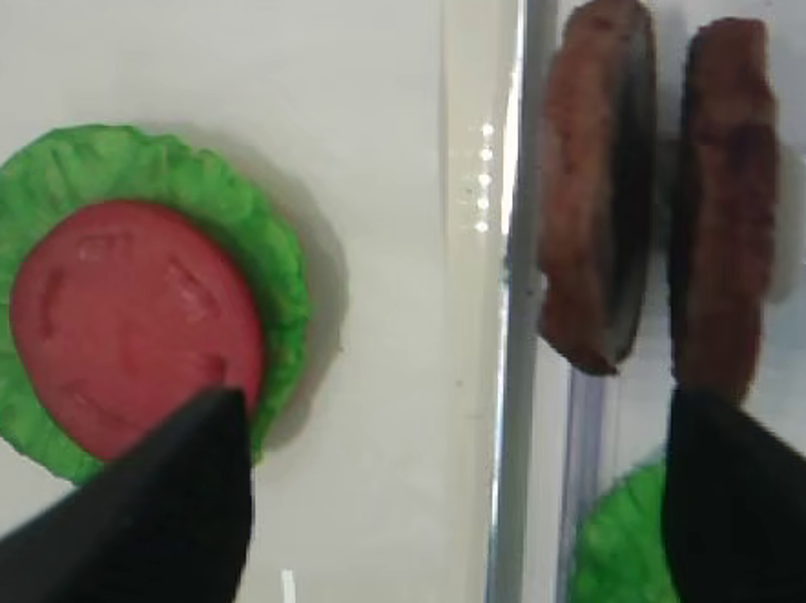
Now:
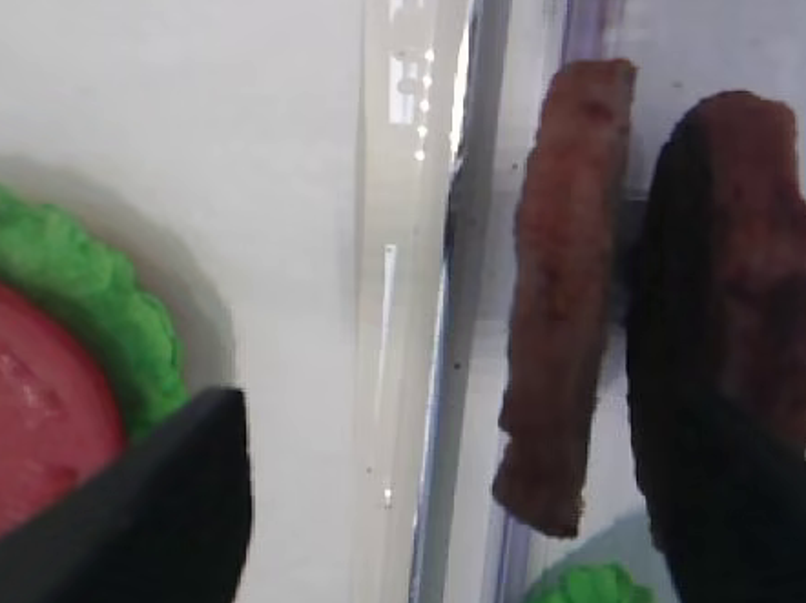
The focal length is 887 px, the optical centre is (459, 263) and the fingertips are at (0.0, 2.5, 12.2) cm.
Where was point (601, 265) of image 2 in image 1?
[602, 129]
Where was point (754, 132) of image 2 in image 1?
[729, 37]
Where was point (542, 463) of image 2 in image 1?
[569, 293]
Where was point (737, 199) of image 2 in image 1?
[708, 78]
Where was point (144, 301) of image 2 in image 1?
[277, 226]
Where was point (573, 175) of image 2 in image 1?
[581, 64]
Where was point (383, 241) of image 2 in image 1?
[464, 183]
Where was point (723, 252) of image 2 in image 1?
[697, 115]
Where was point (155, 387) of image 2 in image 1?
[286, 295]
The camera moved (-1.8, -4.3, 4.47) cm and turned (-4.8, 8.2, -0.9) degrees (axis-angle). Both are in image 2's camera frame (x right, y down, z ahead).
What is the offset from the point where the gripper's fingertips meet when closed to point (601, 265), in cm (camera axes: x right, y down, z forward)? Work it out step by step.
Same point in image 1: (602, 129)
Lens distortion: small
Without the rotation = (602, 129) rotated by (4.8, -8.2, 0.9) degrees = (478, 55)
Parallax in y = 55 - 265 = -210 px
Pixels from centre = 55 - 263 = -208 px
Depth = (focal length · move down - pixels from centre · move ahead) / parallax = (887 · (-4.3) - (-208) · 4.47) / (-210) = (-3814.1 - (-929.76)) / (-210) = -2884.34 / (-210) = 13.7 cm
Right of the camera = (x - centre x) · depth / focal length = (601 - 459) · 13.7 / 887 = 2.2 cm
Down from the camera = (y - centre y) · depth / focal length = (265 - 263) · 13.7 / 887 = 0.0 cm
Offset = (right, down, depth) - fingertips = (2.2, 0.0, 13.7) - (0.0, 2.5, 12.2) = (2.2, -2.5, 1.5) cm
Between the fingers? no
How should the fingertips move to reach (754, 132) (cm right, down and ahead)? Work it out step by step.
Same point in image 1: (729, 37)
Lens distortion: small
Without the rotation = (729, 37) rotated by (4.8, -8.2, 0.9) degrees = (604, -32)
Parallax in y = -32 - 132 = -164 px
Pixels from centre = -32 - 263 = -295 px
Depth = (focal length · move down - pixels from centre · move ahead) / parallax = (887 · (-4.3) - (-295) · 4.47) / (-164) = (-3814.1 - (-1318.65)) / (-164) = -2495.45 / (-164) = 15.2 cm
Right of the camera = (x - centre x) · depth / focal length = (754 - 459) · 15.2 / 887 = 5.1 cm
Down from the camera = (y - centre y) · depth / focal length = (132 - 263) · 15.2 / 887 = -2.2 cm
Offset = (right, down, depth) - fingertips = (5.1, -2.2, 15.2) - (0.0, 2.5, 12.2) = (5.1, -4.7, 3.0) cm
Between the fingers? no
